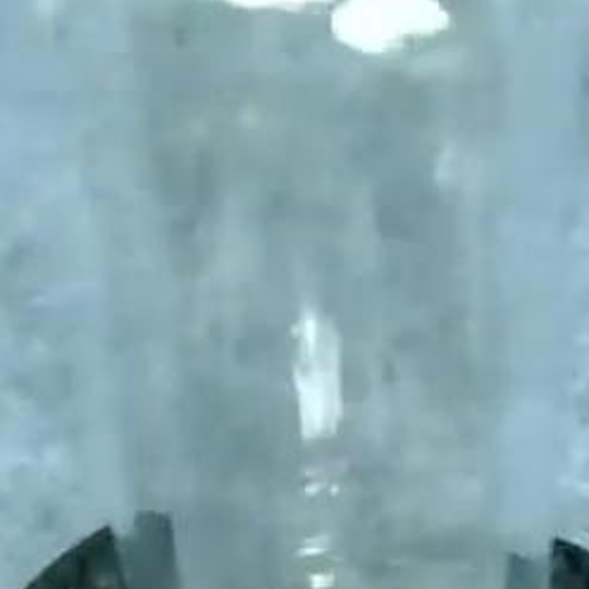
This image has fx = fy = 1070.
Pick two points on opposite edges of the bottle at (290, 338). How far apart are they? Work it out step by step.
Physical size ~ 5.3 cm
Edge pixels: (103, 365), (561, 301)
Apparent size = sqrt((561 - 103)**2 + (365 - 301)**2) = 462 px
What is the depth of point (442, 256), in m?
0.114
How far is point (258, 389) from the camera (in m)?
0.126
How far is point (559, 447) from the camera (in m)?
0.125
